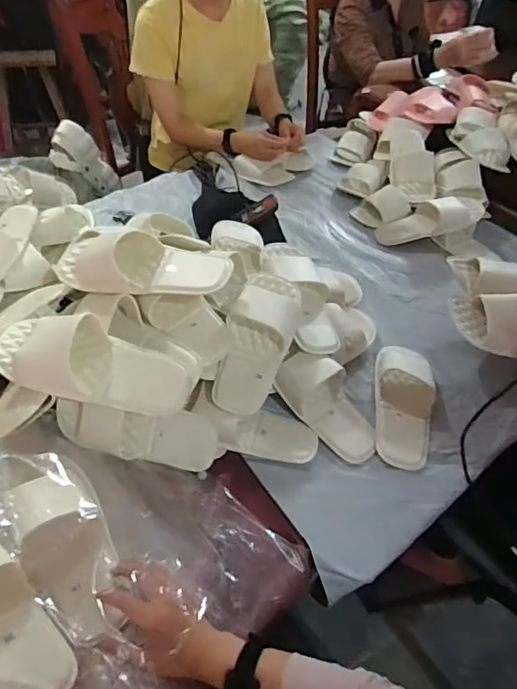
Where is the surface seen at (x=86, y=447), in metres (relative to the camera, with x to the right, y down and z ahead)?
(-0.239, 0.144, 0.654)

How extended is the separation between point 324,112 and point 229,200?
879 millimetres

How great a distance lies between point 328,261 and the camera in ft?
3.149

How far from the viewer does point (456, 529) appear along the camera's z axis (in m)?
0.799

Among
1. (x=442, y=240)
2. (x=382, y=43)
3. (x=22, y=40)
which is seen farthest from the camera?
(x=22, y=40)

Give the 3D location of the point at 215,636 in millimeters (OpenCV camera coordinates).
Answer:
(-46, 313, 503)

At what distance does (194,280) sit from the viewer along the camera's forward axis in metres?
0.671

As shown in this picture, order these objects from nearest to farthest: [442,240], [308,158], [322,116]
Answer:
1. [442,240]
2. [308,158]
3. [322,116]

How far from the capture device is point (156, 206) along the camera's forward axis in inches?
41.67

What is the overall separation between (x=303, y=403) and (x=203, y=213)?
510 millimetres

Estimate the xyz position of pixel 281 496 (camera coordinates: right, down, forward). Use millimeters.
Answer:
(31, 207, 638)

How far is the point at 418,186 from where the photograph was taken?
1.041m

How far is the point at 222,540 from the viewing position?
60.2 cm

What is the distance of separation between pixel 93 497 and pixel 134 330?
23.6 centimetres

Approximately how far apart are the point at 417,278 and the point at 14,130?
2.110 m

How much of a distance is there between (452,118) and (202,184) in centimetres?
60.2

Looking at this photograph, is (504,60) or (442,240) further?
(504,60)

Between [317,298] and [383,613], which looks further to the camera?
[383,613]

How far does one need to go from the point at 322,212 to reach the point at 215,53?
532 mm

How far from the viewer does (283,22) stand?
228.2 centimetres

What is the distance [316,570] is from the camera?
0.589m

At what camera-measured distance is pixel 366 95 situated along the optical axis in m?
1.286

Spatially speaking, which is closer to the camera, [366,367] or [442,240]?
[366,367]
